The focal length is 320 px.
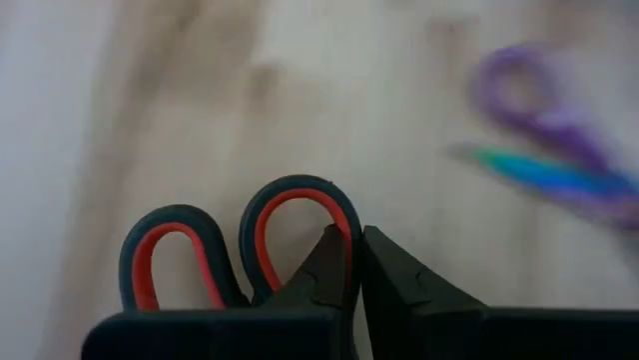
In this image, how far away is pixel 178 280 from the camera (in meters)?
0.12

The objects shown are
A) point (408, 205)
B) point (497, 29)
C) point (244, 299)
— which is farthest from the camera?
point (497, 29)

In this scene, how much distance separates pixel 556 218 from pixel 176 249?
15.4 centimetres

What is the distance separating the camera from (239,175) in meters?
0.12

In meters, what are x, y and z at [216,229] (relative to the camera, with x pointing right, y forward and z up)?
(-0.034, 0.103, -0.015)

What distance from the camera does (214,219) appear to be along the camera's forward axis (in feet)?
0.38

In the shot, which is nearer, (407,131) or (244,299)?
(244,299)

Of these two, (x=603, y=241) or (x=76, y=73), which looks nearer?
(x=76, y=73)

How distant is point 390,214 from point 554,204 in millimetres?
74

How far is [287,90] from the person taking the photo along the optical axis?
0.419 ft

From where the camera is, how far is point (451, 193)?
0.430 ft

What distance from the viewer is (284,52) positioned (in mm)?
130

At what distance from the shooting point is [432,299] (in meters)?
0.06

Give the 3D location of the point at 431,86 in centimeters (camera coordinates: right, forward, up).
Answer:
(4.7, 13.8, 4.1)

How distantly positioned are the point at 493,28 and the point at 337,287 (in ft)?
0.47

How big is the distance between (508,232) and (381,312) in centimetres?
8.6

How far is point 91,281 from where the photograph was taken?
10.7 centimetres

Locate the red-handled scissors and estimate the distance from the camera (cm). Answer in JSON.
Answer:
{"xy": [249, 245], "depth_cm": 10.2}
